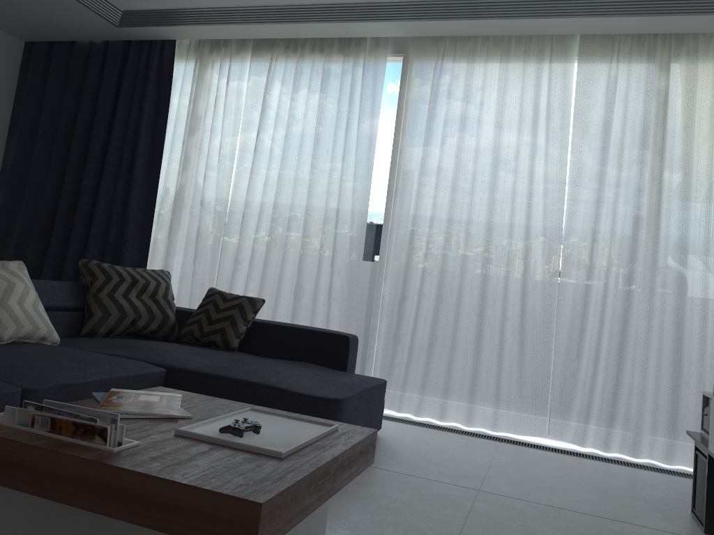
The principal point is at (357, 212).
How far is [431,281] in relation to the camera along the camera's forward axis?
4078mm

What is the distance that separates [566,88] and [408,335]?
190 cm

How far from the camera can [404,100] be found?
443cm

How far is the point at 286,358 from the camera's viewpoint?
3621mm

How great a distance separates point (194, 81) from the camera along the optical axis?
4873 mm

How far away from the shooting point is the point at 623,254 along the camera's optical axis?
374 centimetres

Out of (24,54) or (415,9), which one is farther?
(24,54)

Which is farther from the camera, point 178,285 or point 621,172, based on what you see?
point 178,285

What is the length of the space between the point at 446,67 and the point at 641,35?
1243 mm

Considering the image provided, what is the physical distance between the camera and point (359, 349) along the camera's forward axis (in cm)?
427

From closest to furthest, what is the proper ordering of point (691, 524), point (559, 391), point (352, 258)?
point (691, 524)
point (559, 391)
point (352, 258)

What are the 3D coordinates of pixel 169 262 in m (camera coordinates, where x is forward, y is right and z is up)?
(4.70, -1.43, -0.38)

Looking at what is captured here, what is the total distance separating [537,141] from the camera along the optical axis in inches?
155

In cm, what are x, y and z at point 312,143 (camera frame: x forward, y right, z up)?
(457, -33, 52)

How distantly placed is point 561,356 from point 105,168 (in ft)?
12.0

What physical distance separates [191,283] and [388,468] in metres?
2.40

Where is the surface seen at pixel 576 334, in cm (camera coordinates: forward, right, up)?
(370, 132, -73)

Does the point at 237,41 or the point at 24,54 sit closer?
the point at 237,41

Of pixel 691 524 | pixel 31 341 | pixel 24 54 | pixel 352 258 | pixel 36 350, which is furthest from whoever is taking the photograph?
pixel 24 54

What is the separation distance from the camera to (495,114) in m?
4.06

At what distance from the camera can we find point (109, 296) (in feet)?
11.7

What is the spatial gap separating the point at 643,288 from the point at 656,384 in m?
0.56

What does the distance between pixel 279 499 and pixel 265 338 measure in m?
2.49
